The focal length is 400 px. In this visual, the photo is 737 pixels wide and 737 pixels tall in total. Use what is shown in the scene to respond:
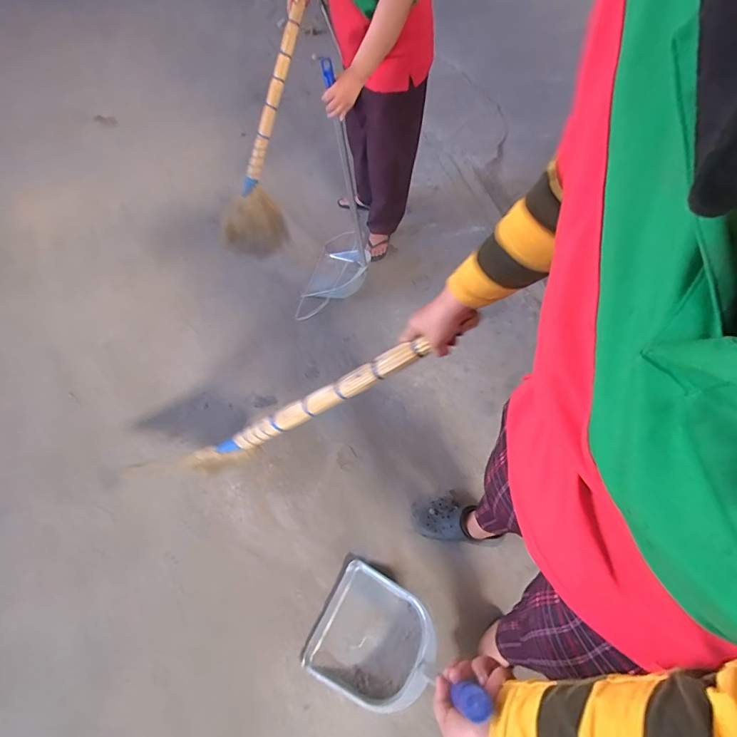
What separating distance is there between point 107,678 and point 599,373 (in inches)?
54.73

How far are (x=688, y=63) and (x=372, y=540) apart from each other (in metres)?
1.227

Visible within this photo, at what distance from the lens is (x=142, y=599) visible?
1.134 metres

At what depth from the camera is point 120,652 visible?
106.5 cm

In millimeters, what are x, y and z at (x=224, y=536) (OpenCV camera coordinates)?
(-433, 506, 1207)

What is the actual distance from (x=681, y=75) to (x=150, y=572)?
4.776 ft

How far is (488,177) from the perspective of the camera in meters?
2.268

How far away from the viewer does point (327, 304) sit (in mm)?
1603

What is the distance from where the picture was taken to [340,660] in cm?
103.2

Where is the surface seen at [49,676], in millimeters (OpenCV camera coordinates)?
(-820, 791, 1029)

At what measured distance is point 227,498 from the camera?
4.151ft

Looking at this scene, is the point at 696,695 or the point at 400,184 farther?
the point at 400,184

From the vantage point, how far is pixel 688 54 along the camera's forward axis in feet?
0.477

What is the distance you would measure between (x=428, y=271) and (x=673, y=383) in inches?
61.99

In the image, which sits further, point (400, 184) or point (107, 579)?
point (400, 184)

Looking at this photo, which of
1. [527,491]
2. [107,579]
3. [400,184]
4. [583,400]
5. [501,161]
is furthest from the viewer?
[501,161]

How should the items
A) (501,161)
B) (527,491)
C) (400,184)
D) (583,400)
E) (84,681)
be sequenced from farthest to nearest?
(501,161) → (400,184) → (84,681) → (527,491) → (583,400)

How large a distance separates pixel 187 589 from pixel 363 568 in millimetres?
511

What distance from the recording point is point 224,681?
1.028m

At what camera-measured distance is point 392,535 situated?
1.207 meters

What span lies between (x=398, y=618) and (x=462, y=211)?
183.2 centimetres

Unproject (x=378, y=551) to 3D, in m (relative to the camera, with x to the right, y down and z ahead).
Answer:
(0.028, 0.538, 1.178)

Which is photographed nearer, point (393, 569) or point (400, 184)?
point (393, 569)
